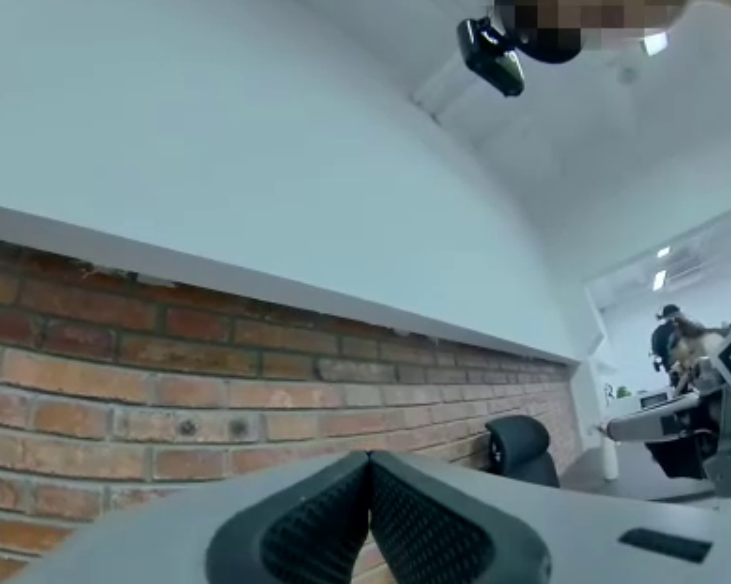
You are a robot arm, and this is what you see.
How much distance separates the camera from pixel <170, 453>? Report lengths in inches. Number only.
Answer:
13.6
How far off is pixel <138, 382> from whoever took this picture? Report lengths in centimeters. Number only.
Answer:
35.9
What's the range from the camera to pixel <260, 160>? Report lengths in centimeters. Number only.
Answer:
52.7
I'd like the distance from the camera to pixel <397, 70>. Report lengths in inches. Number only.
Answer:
63.2
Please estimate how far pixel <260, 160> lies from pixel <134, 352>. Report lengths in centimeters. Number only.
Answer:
42.1
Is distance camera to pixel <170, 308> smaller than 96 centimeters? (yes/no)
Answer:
yes
